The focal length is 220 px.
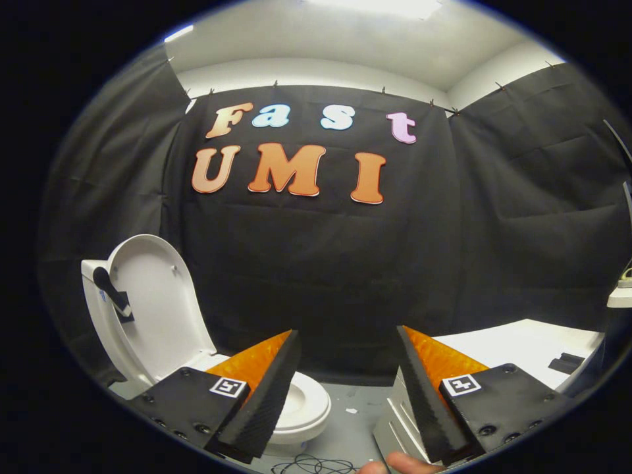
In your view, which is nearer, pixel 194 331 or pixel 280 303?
pixel 194 331

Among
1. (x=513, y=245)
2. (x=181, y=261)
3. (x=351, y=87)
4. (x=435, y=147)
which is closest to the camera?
(x=181, y=261)

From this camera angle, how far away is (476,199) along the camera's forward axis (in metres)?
0.940

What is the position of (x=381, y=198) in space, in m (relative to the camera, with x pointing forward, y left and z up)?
(1.041, -0.326, 0.227)

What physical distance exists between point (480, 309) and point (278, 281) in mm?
1072

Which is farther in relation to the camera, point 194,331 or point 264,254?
point 264,254

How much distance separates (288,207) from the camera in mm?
1080

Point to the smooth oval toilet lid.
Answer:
(153, 309)

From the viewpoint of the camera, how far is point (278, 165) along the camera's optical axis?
1.108m

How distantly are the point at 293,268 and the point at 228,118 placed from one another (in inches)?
48.81

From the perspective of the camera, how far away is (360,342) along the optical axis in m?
0.982

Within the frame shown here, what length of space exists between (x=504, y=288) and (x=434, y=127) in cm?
118.9

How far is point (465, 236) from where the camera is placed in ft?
3.146

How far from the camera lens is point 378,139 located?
1081mm

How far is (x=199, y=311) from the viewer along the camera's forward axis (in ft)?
1.985

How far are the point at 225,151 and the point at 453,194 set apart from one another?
136.3cm

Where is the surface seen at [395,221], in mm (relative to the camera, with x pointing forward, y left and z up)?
(1025, -394, 92)

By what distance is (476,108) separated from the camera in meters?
0.870
